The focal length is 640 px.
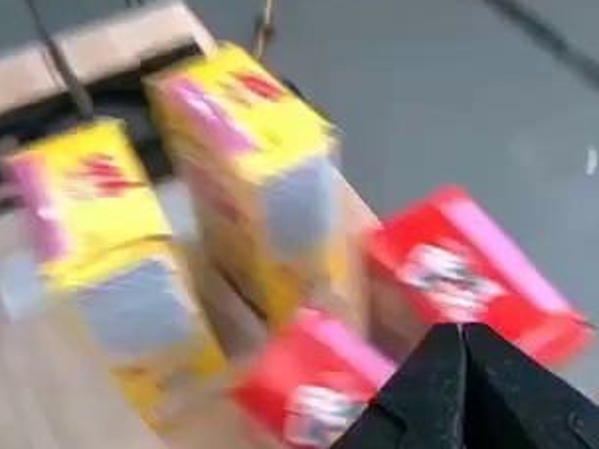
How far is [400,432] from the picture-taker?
0.065 meters

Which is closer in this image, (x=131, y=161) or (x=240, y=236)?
(x=131, y=161)

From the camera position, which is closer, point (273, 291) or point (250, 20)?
point (273, 291)

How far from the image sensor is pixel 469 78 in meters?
2.029

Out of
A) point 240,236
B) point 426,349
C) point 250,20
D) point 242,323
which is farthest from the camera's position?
point 250,20

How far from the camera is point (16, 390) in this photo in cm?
49.8

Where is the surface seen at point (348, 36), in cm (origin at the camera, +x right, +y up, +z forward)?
(17.6, 64.5, 221.9)

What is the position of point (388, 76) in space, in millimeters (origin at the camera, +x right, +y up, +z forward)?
(291, 477, 2058)

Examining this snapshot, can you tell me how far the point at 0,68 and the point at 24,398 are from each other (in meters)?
0.403

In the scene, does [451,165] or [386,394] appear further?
[451,165]

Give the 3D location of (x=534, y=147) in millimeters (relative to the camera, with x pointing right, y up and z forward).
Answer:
(689, 227, 1802)

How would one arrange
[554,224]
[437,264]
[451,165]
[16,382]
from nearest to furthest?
1. [437,264]
2. [16,382]
3. [554,224]
4. [451,165]

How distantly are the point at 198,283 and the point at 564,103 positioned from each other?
1.841 metres

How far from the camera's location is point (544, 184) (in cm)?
170.3

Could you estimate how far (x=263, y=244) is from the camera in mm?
267

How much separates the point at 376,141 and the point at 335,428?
172.8 centimetres

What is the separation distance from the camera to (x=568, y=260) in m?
1.526

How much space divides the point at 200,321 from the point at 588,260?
4.850 ft

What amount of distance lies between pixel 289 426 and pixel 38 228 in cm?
11.7

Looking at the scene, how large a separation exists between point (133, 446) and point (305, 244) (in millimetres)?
264

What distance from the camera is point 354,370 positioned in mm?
184

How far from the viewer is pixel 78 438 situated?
469 millimetres

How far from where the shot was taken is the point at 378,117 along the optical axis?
75.88 inches
